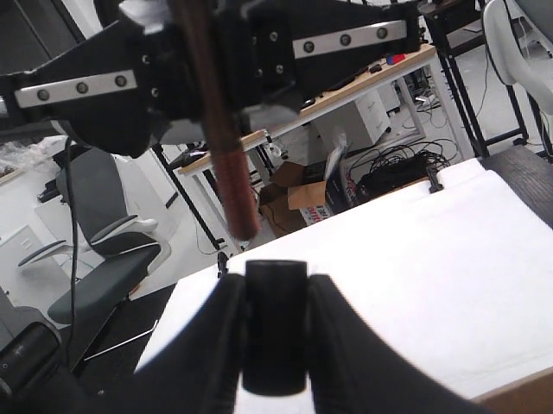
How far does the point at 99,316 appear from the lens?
0.894 meters

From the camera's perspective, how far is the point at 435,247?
0.561m

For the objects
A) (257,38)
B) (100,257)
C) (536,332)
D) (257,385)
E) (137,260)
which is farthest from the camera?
(100,257)

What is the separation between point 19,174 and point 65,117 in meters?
3.021

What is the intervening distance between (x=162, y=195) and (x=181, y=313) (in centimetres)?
320.5

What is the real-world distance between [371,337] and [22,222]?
2862 mm

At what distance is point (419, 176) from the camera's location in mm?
2005

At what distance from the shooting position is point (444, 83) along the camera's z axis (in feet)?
5.790

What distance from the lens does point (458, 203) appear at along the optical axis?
62.2cm

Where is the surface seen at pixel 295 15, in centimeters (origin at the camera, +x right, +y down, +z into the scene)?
(0.7, -6.9, 16.9)

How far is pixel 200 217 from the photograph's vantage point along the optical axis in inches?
113.31

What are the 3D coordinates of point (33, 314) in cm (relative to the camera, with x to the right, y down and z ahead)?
(-31.4, 16.3, 55.2)

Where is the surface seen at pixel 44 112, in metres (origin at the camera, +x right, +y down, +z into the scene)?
(-0.096, -0.031, 0.177)

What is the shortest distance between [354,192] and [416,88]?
1.731m

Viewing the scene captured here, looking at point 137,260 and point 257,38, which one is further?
point 137,260

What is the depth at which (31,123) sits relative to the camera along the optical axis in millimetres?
180

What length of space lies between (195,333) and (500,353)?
389 millimetres

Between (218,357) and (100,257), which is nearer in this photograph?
(218,357)

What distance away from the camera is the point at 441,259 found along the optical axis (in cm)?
53.4

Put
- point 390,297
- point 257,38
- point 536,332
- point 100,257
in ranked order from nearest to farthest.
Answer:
point 257,38, point 536,332, point 390,297, point 100,257

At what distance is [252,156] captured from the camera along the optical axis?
339.2cm

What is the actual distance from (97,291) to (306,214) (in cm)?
107.2

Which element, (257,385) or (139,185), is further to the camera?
(139,185)
